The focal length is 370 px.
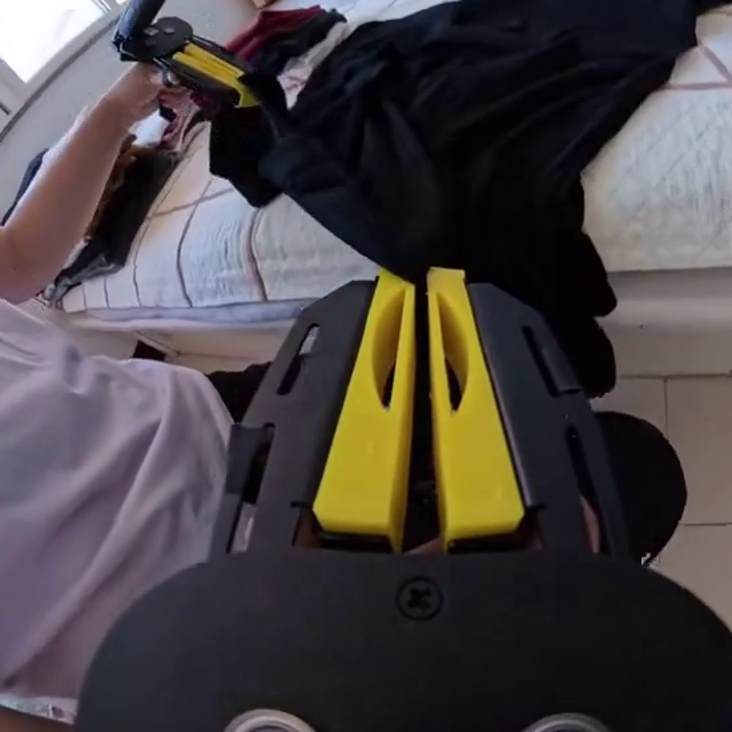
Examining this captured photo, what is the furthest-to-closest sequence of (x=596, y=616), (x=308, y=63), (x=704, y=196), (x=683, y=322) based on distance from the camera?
(x=308, y=63)
(x=683, y=322)
(x=704, y=196)
(x=596, y=616)

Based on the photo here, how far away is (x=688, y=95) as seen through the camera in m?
0.202

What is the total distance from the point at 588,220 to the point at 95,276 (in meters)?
1.111

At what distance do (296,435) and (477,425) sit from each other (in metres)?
0.037

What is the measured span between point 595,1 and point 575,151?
369 millimetres

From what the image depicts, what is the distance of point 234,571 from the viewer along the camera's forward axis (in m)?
0.054

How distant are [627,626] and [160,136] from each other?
112.9 centimetres

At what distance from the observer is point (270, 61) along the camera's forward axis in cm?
59.5

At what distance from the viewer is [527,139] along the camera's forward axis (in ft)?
0.935

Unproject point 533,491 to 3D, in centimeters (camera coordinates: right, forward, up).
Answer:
(3.0, 6.2, -2.4)

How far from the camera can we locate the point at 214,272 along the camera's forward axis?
549 mm

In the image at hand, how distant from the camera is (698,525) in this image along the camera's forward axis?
541 millimetres

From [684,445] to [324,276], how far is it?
800mm

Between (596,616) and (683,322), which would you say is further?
(683,322)

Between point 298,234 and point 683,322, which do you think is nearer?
point 683,322

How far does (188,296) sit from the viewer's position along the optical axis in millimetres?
620

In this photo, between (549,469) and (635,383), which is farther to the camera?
(635,383)

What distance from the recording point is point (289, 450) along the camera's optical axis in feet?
0.241

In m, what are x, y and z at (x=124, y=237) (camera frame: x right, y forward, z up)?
(-0.560, 0.728, 0.267)

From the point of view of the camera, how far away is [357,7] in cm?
80.0

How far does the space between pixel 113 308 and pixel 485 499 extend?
1023 mm

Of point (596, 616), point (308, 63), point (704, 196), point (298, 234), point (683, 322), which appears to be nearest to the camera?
point (596, 616)

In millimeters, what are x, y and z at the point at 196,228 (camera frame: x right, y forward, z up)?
(-299, 583, 225)
